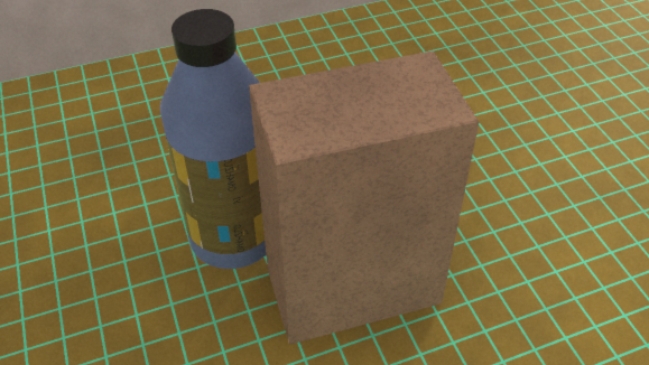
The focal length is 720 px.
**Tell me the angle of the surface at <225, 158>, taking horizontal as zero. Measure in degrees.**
89 deg

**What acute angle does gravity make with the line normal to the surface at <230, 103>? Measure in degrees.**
64 deg

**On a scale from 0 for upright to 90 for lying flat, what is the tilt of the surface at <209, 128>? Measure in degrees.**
26 deg

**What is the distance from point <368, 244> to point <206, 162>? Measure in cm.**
9.4 cm

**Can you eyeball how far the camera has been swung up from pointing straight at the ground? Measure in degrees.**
42 deg

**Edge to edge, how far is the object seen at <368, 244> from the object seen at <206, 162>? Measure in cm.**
0.9 cm

